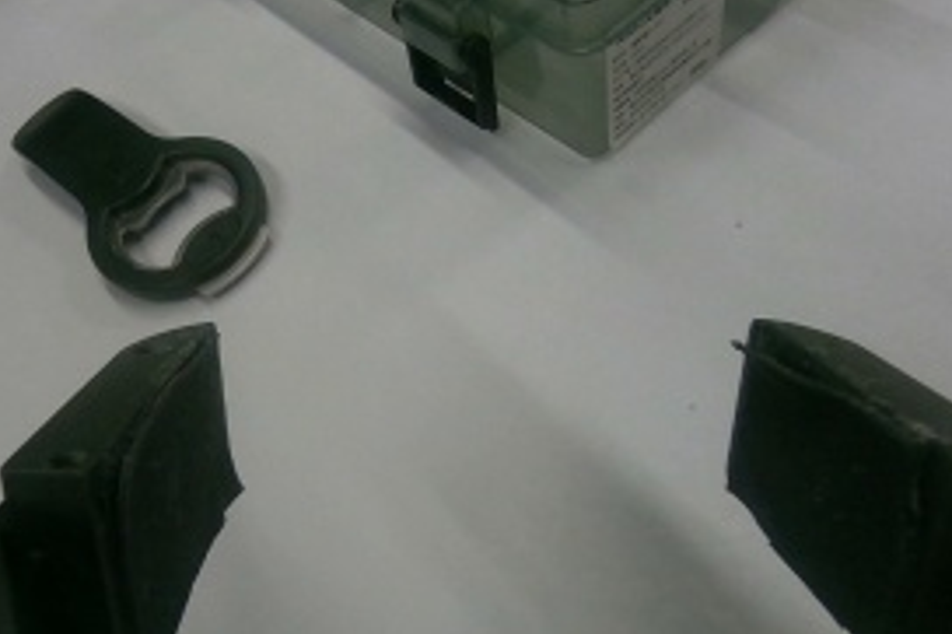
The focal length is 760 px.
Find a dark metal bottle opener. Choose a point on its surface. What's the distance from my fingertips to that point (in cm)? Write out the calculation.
Where the fingertips would meet: pixel (485, 432), depth ≈ 11.2 cm
Dark metal bottle opener: pixel (120, 169), depth ≈ 19.6 cm
Ahead = object depth - fingertip depth = 19.6 - 11.2 = 8.4 cm
Right of the fingertips ≈ -8.7 cm
Down from the fingertips ≈ -6.3 cm
Straight-line distance = √(ahead² + right² + down²) = √(8.4² + (-8.7)² + (-6.3)²) = 13.6 cm
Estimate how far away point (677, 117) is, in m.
0.17
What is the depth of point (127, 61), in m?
0.23
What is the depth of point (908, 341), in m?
0.14
